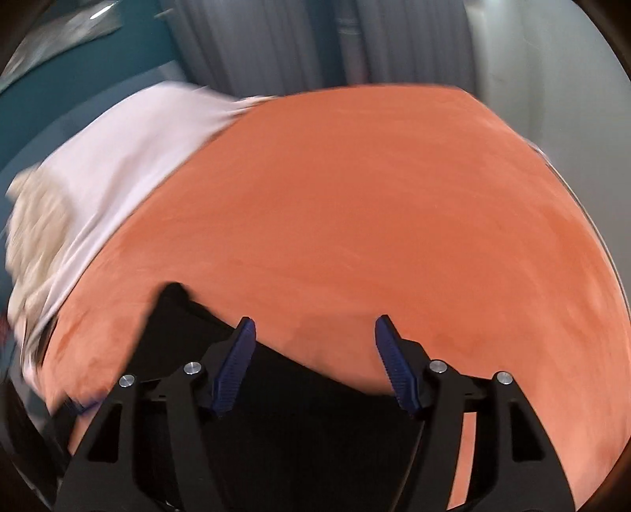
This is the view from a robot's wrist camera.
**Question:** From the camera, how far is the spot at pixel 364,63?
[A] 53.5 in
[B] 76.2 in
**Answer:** A

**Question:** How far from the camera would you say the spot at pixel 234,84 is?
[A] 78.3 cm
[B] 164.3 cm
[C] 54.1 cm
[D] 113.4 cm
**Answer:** B

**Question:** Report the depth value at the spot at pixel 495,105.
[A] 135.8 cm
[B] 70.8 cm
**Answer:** A

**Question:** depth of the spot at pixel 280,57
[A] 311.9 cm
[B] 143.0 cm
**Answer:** B

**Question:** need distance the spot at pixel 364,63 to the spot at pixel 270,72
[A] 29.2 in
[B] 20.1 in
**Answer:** A

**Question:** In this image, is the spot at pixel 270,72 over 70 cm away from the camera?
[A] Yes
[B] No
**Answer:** A

